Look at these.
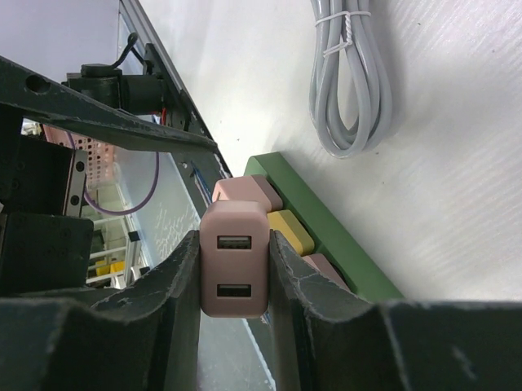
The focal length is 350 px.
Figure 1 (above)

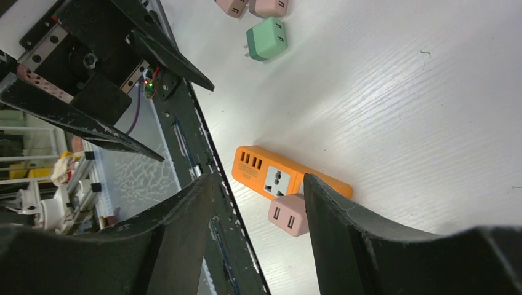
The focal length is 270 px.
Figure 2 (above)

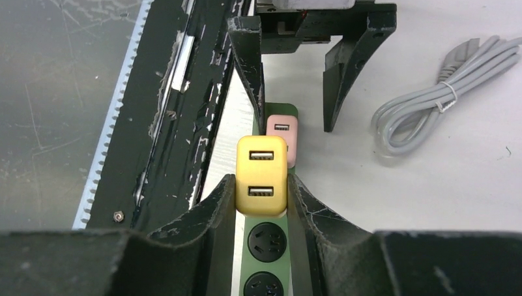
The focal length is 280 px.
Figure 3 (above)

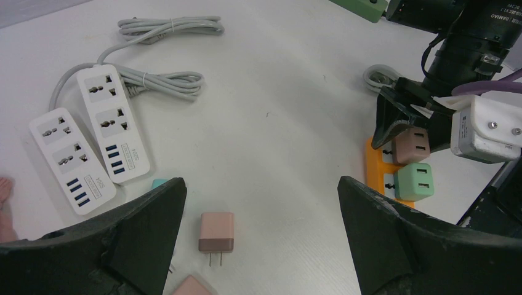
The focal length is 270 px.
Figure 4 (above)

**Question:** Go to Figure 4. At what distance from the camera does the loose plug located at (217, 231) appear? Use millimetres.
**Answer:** 315

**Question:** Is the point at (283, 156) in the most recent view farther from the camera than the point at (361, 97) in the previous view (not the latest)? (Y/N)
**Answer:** Y.

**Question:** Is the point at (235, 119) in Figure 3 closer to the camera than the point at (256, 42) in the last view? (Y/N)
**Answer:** Y.

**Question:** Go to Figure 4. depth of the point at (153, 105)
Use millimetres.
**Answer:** 413

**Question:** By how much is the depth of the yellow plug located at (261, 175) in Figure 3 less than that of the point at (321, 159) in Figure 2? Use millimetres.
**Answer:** 181

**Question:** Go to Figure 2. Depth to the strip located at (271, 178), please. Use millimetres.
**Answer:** 327

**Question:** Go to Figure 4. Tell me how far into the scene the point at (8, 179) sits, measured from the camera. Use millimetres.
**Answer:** 334

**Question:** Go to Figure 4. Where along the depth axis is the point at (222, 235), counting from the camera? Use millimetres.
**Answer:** 313

